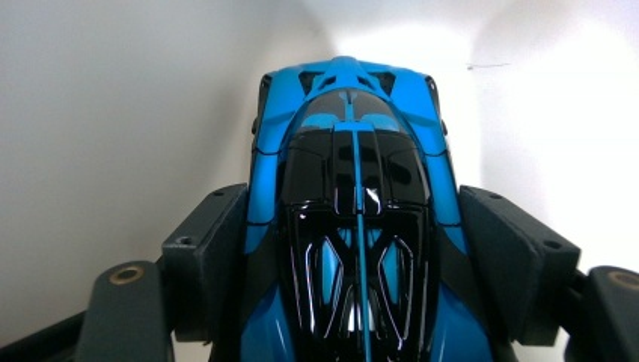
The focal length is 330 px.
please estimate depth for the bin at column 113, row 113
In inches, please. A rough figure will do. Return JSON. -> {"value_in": 8}
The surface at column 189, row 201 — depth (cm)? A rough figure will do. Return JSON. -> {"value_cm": 19}
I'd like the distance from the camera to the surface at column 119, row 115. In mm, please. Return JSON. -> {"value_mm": 196}
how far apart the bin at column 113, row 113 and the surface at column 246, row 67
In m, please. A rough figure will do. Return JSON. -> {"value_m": 0.09}
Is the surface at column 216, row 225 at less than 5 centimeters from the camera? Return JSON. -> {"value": false}
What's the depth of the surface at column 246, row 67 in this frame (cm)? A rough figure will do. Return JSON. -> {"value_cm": 19}
